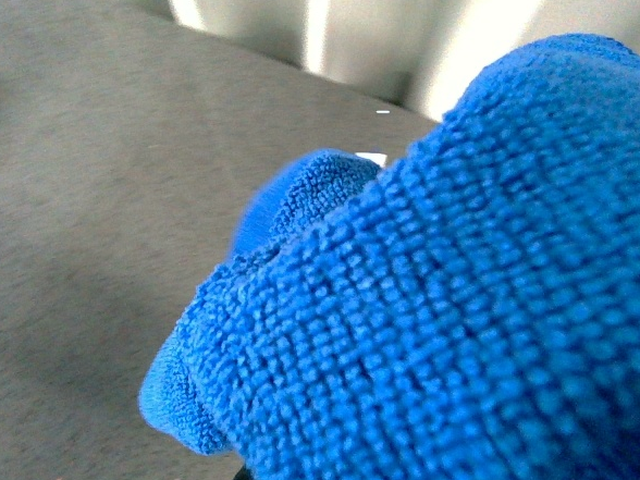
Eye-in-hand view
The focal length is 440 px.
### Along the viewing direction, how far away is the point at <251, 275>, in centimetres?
7.0 centimetres.

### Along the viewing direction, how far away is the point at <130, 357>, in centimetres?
37.5 centimetres.

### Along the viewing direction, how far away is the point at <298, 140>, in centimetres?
45.9 centimetres.

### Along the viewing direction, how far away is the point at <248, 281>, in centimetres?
6.9 centimetres.

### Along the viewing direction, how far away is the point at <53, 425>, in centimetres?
35.2 centimetres.

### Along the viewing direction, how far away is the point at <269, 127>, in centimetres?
46.2 centimetres.

